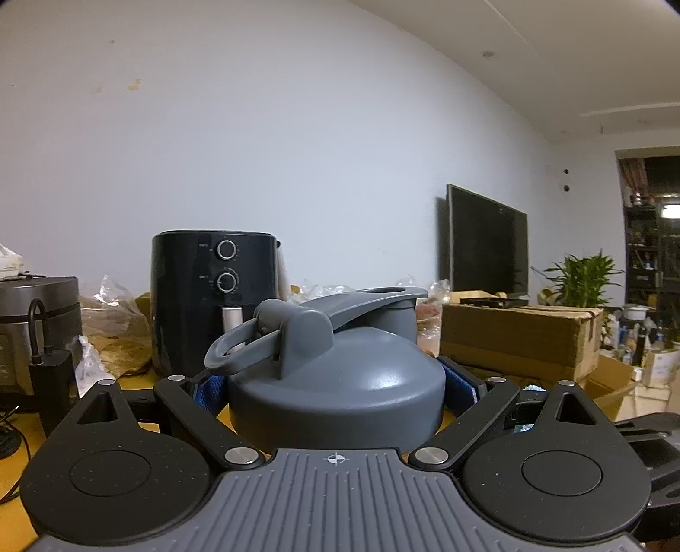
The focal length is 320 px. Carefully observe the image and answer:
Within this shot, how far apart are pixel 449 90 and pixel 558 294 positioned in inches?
59.91

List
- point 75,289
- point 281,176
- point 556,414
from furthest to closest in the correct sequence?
point 281,176
point 75,289
point 556,414

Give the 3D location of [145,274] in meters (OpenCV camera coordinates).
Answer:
(-0.588, -0.009, 0.849)

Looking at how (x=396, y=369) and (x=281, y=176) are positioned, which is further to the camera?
(x=281, y=176)

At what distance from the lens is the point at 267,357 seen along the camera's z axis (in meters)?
0.100

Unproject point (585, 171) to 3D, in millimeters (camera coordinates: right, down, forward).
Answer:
(2530, -1107, 2471)

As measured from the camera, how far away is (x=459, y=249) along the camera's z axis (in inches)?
60.54

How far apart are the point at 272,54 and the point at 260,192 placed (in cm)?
61.1

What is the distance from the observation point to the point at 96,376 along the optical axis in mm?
434

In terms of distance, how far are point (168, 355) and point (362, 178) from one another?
105.7 cm

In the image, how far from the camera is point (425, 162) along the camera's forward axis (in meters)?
1.536

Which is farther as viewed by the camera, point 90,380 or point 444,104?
point 444,104

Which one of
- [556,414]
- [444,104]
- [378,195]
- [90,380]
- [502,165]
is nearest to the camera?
[556,414]

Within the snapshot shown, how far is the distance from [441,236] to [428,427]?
5.247 ft

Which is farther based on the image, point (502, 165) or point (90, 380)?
point (502, 165)

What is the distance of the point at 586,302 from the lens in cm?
156.1

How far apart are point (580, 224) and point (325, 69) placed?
2.879 m

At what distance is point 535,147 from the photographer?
2.485 m

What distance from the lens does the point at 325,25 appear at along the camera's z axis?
1194mm

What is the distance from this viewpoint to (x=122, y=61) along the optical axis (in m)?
0.730

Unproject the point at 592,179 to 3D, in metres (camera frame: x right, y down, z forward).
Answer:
(2.578, -1.017, 2.418)

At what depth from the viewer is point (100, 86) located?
0.702 meters

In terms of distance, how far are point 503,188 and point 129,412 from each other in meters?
2.396
